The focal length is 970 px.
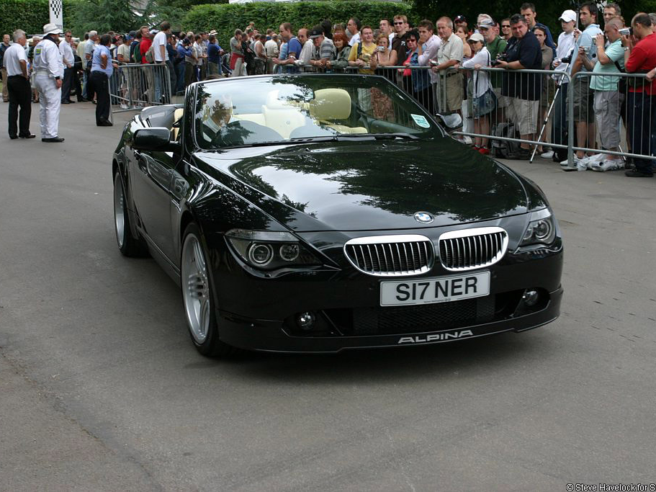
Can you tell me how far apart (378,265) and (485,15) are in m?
11.0

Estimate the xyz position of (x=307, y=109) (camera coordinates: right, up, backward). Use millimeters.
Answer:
(-134, 910, -6474)

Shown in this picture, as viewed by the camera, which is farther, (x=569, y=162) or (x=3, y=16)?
(x=3, y=16)

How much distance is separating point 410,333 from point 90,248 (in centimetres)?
442

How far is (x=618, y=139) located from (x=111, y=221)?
20.7ft

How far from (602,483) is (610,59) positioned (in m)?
9.25

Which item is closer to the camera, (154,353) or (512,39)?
(154,353)

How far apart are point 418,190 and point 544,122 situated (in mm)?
8332

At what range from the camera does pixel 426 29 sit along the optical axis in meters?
15.3

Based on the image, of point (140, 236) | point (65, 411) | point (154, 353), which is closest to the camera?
point (65, 411)

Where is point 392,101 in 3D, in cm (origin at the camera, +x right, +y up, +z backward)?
(45, 100, -678)

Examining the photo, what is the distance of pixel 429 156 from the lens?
5886 millimetres

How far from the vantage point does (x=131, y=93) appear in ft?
74.9

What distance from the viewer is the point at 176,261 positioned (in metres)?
5.86

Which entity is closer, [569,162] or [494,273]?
[494,273]

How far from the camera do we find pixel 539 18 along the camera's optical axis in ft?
116

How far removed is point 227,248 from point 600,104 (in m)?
8.36

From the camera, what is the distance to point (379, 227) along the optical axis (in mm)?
4740

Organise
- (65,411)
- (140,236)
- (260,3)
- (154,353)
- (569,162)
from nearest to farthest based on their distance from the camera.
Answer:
(65,411) < (154,353) < (140,236) < (569,162) < (260,3)

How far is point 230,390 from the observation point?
189 inches

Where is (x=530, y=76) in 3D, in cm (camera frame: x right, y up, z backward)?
(271, 227, -1302)

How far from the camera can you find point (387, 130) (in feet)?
21.2

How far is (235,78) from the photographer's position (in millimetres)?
6846
